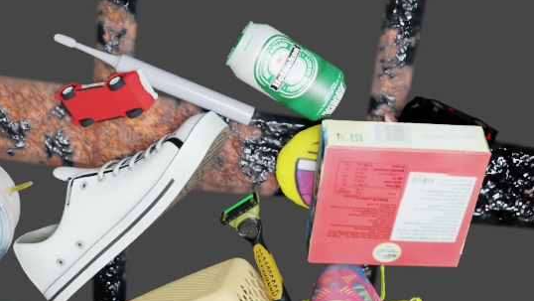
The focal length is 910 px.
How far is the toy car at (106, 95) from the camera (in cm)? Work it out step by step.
Opposite edges: (64, 106), (154, 91)
Physical size ≈ 8.2 cm
Apparent size = √((154 - 64)² + (106 - 91)²) = 91 px
Distance = focal length · physical size / apparent size = 910 · 8.2 / 91 = 82.0 cm
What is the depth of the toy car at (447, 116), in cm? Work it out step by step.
Opposite edges: (403, 106), (498, 133)
Physical size ≈ 8.9 cm
Apparent size = √((498 - 403)² + (133 - 106)²) = 99 px
Distance = focal length · physical size / apparent size = 910 · 8.9 / 99 = 81.8 cm
